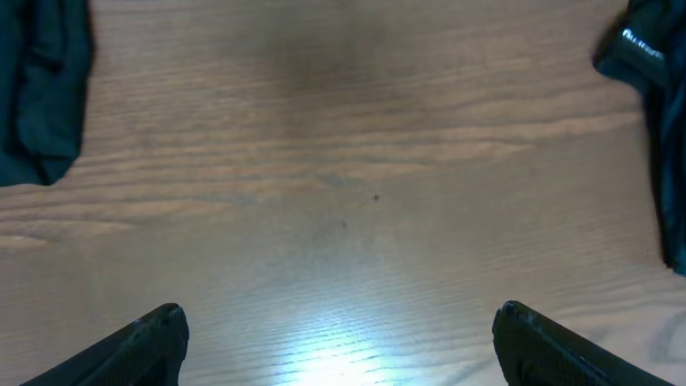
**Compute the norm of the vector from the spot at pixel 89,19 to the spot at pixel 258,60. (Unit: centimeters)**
15.9 centimeters.

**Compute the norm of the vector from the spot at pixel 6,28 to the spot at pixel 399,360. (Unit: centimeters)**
42.5 centimeters.

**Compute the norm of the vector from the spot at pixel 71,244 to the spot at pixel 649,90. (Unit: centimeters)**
55.9 centimeters.

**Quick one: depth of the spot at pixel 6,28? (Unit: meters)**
0.287 meters.

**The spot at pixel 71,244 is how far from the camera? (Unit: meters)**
0.313 meters.

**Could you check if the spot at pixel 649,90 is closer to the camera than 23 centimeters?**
No.

